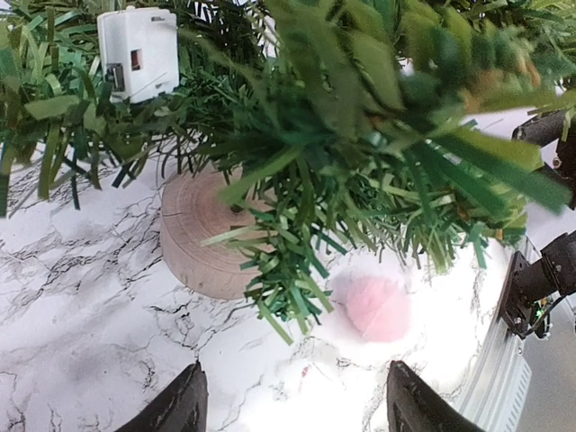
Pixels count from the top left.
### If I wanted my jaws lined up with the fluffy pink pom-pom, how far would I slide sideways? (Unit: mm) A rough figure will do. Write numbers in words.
right by seventy-eight millimetres

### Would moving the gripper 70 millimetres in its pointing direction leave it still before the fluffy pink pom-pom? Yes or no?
yes

